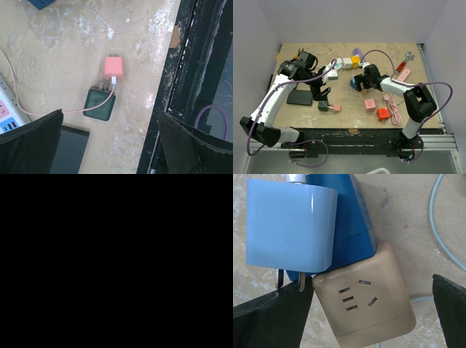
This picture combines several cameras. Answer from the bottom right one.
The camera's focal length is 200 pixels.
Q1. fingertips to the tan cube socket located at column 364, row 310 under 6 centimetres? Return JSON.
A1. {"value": true}

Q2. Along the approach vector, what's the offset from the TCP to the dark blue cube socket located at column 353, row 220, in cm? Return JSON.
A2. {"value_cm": 0.9}

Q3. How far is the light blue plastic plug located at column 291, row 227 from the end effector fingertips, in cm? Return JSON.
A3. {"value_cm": 7.5}

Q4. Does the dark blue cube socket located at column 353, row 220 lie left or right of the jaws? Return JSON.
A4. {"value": "left"}

